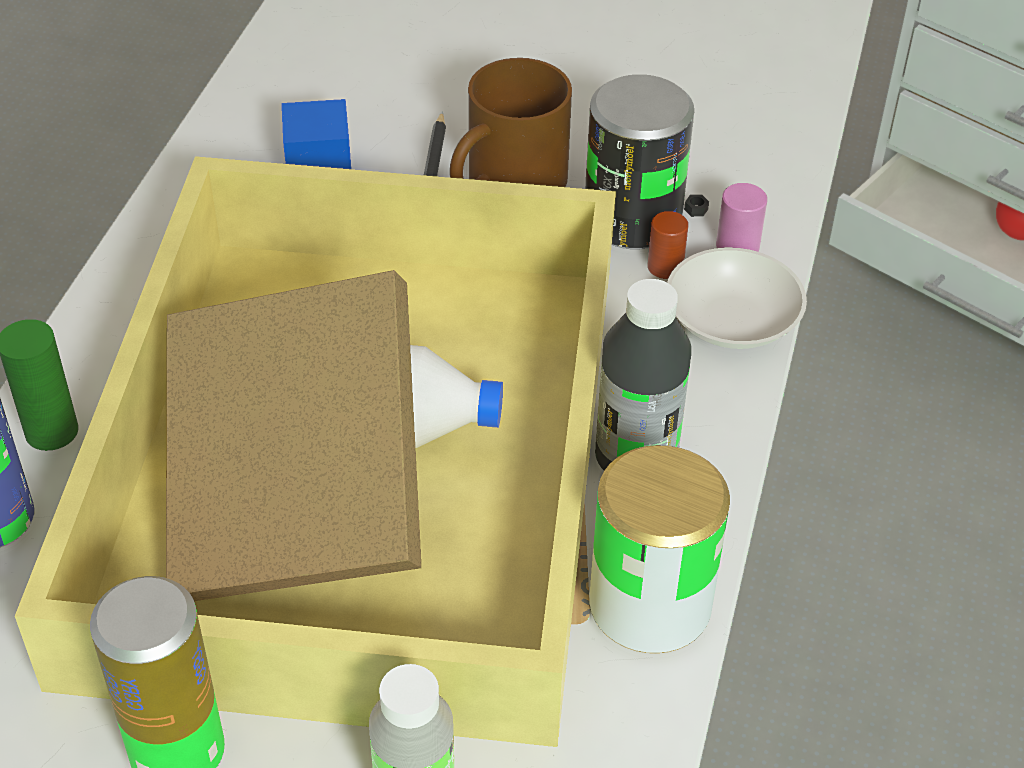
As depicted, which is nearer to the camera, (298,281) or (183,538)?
(183,538)

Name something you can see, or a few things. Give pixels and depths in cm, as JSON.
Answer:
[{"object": "mug", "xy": [512, 137], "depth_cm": 119.9}, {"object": "box", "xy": [291, 439], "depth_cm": 97.7}]

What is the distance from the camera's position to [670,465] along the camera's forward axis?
92.9 cm

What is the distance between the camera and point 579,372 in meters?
1.027

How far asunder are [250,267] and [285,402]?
0.236 m

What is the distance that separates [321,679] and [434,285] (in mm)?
367

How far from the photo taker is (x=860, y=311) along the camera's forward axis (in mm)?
2441

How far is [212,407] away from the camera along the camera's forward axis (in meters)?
1.001

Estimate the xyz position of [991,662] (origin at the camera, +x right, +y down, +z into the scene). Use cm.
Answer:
(58.9, 34.2, 201.7)

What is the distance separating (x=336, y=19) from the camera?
4.650 feet

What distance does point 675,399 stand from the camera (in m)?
1.014

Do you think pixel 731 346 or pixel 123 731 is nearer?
pixel 123 731

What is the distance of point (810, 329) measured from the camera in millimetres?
2413

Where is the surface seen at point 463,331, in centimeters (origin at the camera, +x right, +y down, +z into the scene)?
(-3.4, -3.7, 115.3)

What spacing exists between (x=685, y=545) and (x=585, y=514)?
0.158 metres

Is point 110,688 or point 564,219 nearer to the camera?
point 110,688

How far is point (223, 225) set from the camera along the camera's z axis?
47.10 inches

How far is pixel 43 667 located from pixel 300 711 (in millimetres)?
148
